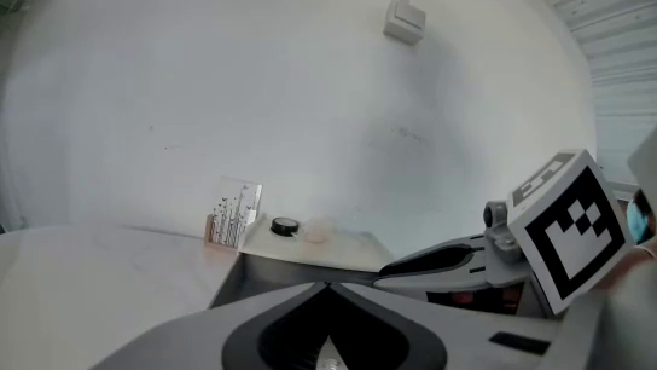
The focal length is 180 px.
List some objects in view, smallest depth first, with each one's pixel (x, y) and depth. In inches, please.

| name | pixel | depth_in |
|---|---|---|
| beige round object | [320, 230] | 11.6 |
| white tray | [346, 249] | 11.8 |

